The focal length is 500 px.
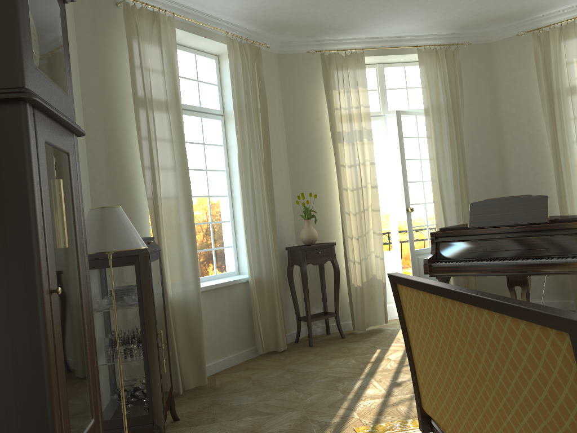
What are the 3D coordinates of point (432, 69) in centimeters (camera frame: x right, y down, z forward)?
(181, -185, 627)

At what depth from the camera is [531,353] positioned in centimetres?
139

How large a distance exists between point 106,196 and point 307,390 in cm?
231

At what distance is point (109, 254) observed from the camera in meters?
2.56

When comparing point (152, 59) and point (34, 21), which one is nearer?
point (34, 21)

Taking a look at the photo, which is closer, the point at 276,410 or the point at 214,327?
the point at 276,410

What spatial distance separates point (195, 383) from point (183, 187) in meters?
1.74

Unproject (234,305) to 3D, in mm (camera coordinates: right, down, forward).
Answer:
(-566, 924, 5200)

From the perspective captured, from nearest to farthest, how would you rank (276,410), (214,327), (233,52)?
(276,410) < (214,327) < (233,52)

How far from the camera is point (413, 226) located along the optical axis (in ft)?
21.0

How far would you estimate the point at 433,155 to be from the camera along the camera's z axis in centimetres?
622

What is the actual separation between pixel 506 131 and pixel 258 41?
11.1 feet

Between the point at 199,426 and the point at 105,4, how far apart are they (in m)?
3.52

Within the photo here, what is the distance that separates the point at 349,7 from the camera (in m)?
5.28

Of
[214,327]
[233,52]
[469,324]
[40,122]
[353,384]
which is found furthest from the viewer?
[233,52]

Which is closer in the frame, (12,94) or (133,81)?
(12,94)

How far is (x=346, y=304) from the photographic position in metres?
6.20

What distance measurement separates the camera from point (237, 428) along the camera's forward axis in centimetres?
347

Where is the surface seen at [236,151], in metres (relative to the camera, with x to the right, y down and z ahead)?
(-0.59, -0.73, 5.68)

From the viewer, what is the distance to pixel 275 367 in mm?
4870

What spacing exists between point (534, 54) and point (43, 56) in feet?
19.7

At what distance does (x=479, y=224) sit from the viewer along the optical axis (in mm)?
4891

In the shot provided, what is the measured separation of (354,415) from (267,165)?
294cm
